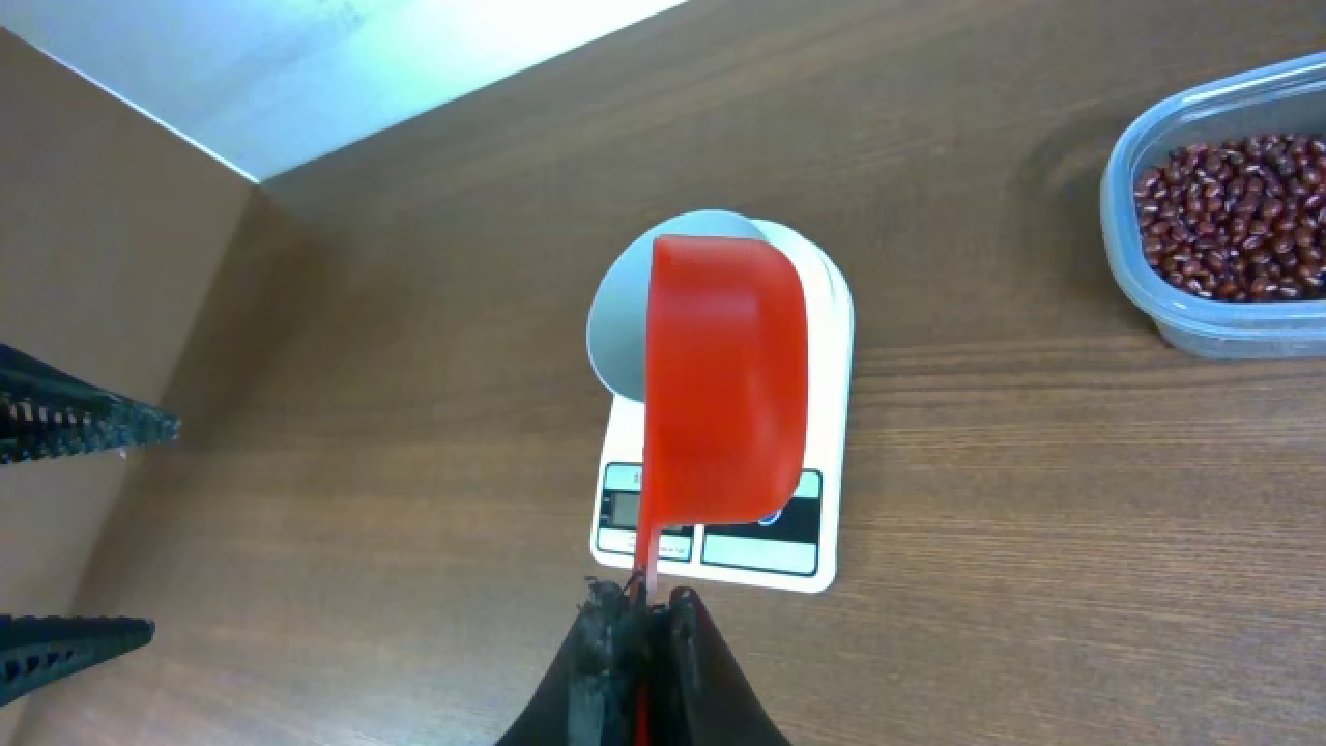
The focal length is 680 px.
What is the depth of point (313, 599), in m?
0.557
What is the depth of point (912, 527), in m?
0.343
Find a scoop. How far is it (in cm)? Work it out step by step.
Location: (726, 328)
Edge pixels: (644, 412), (805, 421)
Apparent span = sqrt((805 - 644)**2 + (421 - 412)**2) = 161 px
Physical span ~ 2.5 cm
Distance from the camera = focal length * physical span / apparent span = 680 * 2.5 / 161 = 10.6 cm
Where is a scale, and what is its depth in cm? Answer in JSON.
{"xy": [775, 552], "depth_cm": 35.8}
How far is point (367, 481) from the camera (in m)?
0.582
